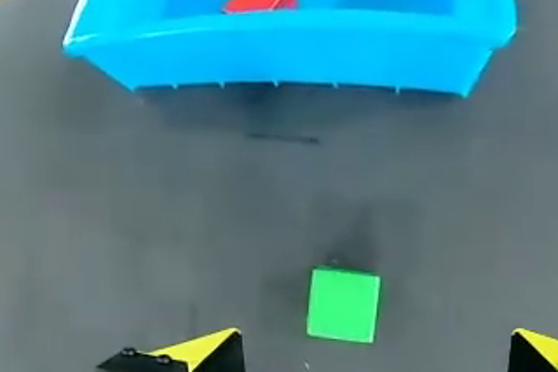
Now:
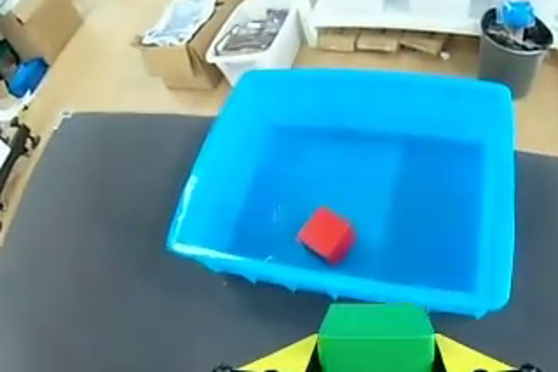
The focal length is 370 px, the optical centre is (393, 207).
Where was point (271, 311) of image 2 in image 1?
[199, 118]
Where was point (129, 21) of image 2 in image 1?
out of view
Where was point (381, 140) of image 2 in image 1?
out of view
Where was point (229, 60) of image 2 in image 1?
out of view
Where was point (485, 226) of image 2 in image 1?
out of view
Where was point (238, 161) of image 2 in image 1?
out of view
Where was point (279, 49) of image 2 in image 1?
out of view
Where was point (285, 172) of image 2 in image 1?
out of view
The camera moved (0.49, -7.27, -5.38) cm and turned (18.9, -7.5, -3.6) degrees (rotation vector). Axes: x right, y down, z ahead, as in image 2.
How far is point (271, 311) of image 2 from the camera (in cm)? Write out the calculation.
Same point in image 1: (199, 118)
Lens distortion: too large to triangulate
Depth by eye ≈ 26.3 cm
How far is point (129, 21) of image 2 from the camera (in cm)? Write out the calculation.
Same point in image 1: out of view, so can't triangulate
Depth by eye ≈ 178.4 cm
